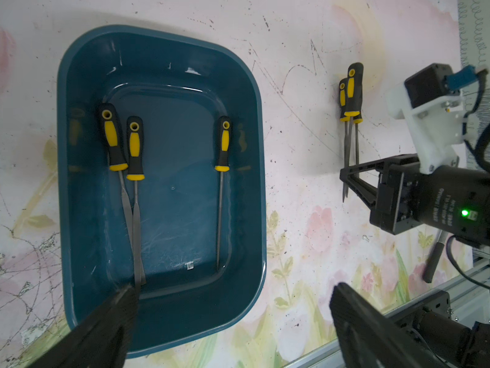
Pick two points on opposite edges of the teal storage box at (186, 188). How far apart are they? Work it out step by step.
Real span ≈ 16.6 cm
Opposite edges: (59, 193), (264, 185)
Span in the image = sqrt((264 - 59)^2 + (193 - 185)^2) = 205 px
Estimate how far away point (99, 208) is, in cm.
19.9
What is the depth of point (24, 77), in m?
0.190
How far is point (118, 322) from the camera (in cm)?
8.1
